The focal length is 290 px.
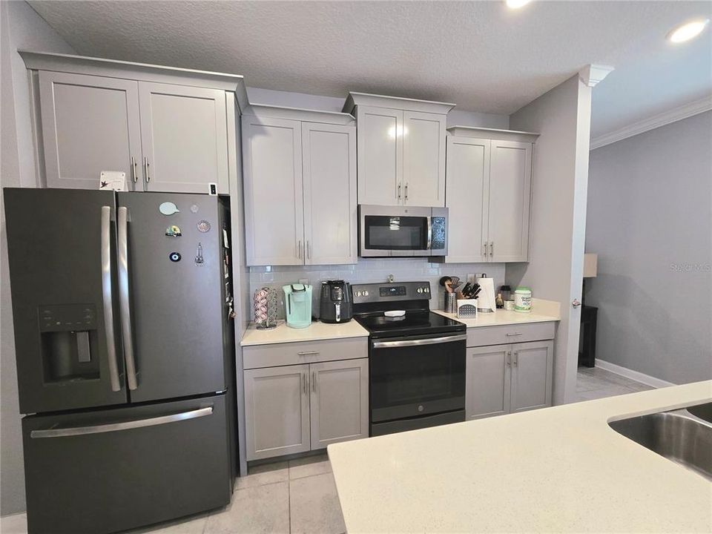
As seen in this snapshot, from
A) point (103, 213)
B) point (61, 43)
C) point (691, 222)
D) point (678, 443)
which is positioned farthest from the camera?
point (691, 222)

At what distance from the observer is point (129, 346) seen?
1382 millimetres

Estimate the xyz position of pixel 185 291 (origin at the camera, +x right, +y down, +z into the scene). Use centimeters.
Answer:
(-90, 13, 150)

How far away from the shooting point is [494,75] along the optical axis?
2164 millimetres

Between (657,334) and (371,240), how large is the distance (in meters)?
3.24

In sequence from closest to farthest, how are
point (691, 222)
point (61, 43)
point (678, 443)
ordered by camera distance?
point (678, 443), point (61, 43), point (691, 222)

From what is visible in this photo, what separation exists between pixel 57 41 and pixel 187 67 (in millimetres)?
672

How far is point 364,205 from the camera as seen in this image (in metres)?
2.25

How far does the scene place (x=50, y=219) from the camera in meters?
1.30

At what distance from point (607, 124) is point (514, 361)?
9.42 ft

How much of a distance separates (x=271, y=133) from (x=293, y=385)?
1777 mm

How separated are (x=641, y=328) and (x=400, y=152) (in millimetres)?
3285

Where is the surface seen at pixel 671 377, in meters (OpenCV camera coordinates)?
(3.19, 1.12, 2.89)

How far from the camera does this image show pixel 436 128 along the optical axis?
2.36m

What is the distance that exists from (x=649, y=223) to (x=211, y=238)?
417 centimetres

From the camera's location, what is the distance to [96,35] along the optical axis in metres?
1.71

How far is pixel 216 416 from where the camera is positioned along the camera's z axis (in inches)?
62.1

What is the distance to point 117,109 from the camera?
1.63 m

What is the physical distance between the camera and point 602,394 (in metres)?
2.85

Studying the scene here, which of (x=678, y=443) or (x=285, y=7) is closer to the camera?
(x=678, y=443)

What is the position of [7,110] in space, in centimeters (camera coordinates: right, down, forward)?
(-176, -79, 145)

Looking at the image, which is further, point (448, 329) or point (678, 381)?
point (678, 381)
